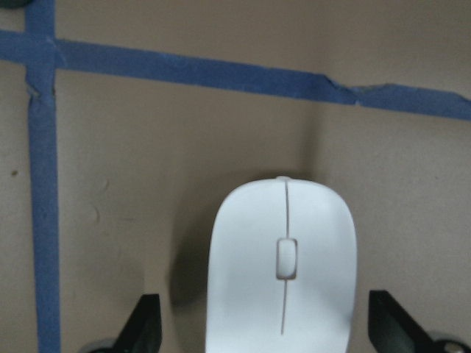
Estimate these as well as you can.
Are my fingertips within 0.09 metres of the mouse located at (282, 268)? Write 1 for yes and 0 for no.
1
